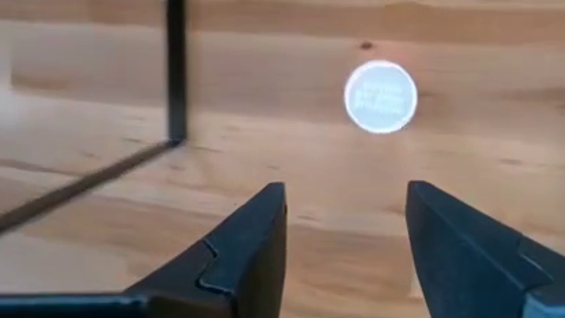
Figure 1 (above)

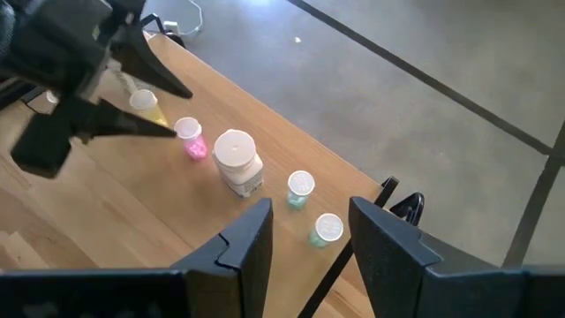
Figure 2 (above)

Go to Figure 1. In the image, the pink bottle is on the right.
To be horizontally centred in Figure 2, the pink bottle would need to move right.
